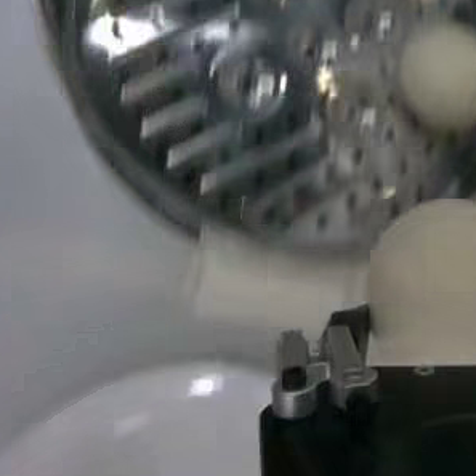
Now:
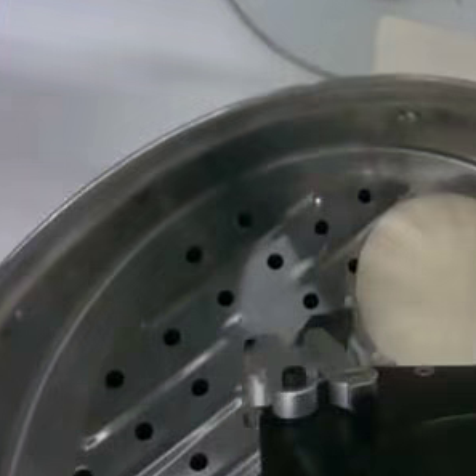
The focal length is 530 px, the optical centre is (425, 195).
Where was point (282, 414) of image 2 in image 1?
on the gripper
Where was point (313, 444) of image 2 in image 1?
on the gripper
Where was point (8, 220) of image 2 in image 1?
out of view
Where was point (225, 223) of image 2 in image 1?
out of view
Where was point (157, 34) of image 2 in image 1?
out of view
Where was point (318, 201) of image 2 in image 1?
out of view
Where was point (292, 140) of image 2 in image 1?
out of view
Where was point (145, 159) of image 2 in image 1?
out of view
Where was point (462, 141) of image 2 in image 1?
out of view
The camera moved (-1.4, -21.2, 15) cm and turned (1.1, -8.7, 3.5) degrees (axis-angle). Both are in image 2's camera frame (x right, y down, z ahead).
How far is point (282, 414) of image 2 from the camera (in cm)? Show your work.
Same point in image 1: it moves with the camera, so can't triangulate
Depth ~ 14.5 cm
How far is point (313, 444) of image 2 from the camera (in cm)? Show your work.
Same point in image 1: it moves with the camera, so can't triangulate
Depth ~ 13.6 cm
